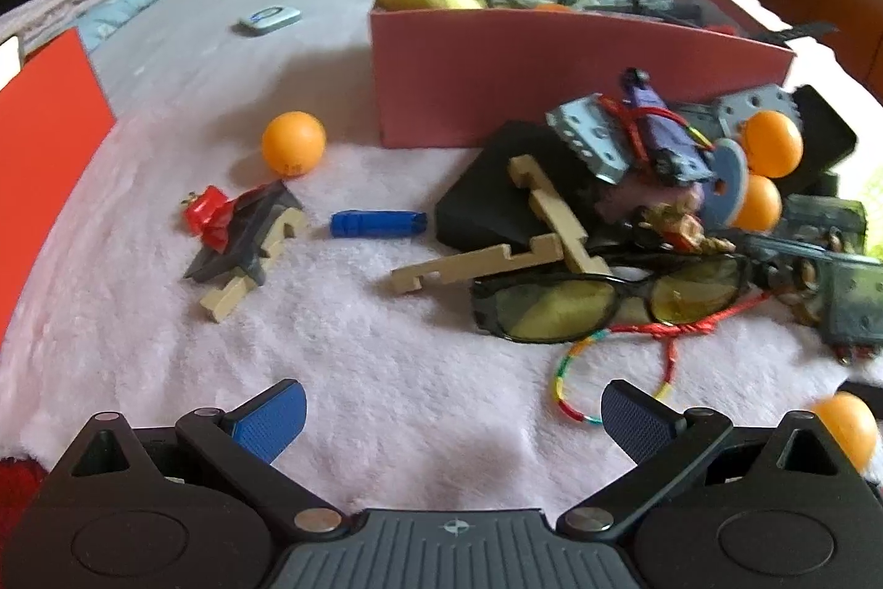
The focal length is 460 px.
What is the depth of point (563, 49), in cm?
23.0
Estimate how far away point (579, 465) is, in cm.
16.2
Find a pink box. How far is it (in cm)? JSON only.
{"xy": [453, 75], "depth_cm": 24.6}
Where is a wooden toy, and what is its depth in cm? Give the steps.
Pixel: (546, 247)
Edges: (391, 281), (562, 245)
Size in pixels = sqrt((562 - 391)**2 + (281 - 245)**2) = 175 px
Physical size ~ 7.8 cm
Depth = focal length * physical size / size in pixels = 460 * 7.8 / 175 = 20.5 cm
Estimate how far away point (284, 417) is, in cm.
11.7
